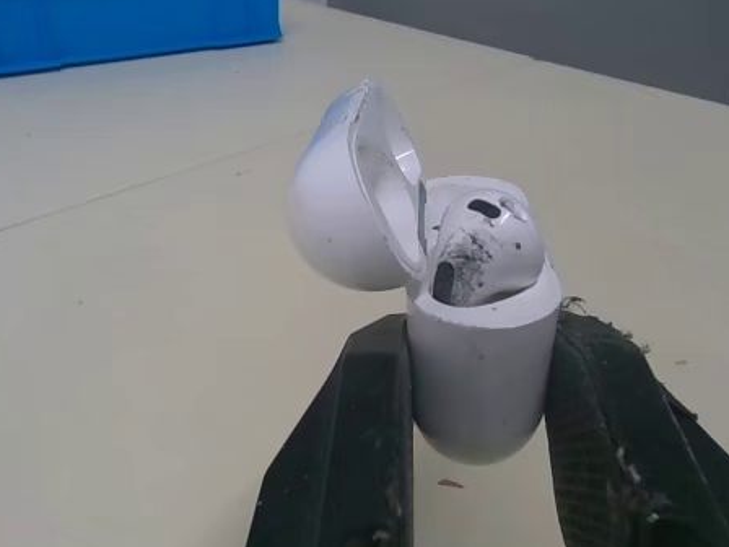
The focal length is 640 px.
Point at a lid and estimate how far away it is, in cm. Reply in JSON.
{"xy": [357, 192], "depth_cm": 7.0}
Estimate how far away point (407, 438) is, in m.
0.067
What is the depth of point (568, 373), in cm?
7.7
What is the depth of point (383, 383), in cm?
7.2
